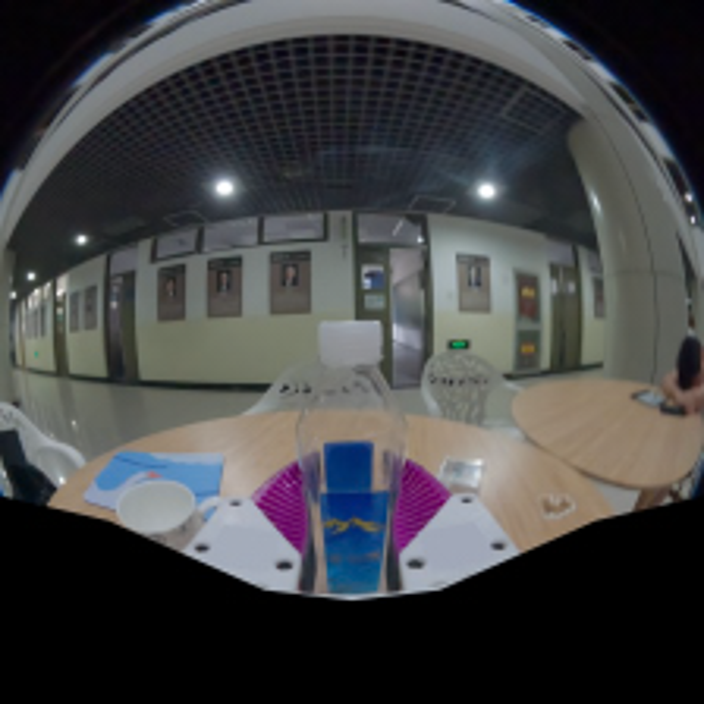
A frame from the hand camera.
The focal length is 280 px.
Can you tell me whether pixel (193, 152) or pixel (564, 265) is closer to the camera? Tell me briefly.
Answer:
It's pixel (193, 152).
What's the distance to pixel (410, 256) from the camera position? Tell me briefly.
Answer:
Its depth is about 4.05 metres.
camera to pixel (447, 466) distance pls
Tell me briefly.
Answer:
About 0.56 metres.
